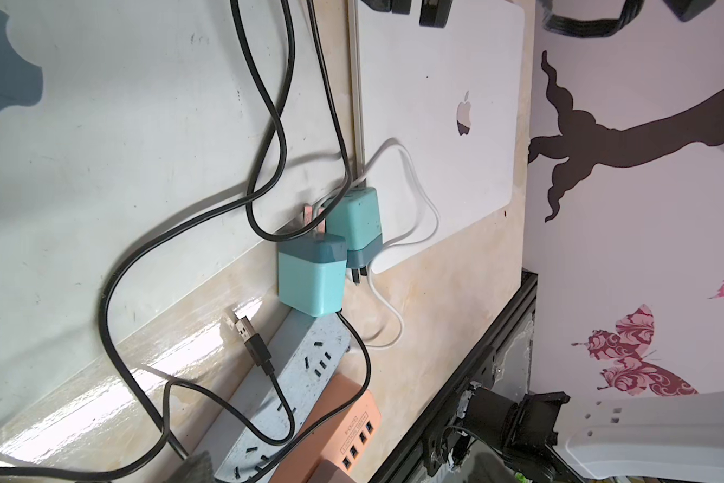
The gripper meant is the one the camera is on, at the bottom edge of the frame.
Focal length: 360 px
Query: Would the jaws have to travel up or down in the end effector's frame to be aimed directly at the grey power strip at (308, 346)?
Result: down
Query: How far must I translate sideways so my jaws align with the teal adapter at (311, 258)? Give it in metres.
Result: left 0.014 metres
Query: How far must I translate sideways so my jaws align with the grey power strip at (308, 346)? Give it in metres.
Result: left 0.018 metres
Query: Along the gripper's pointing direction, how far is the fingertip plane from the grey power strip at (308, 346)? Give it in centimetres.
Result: 12.9 centimetres
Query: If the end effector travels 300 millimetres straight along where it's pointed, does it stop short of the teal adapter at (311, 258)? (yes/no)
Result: no
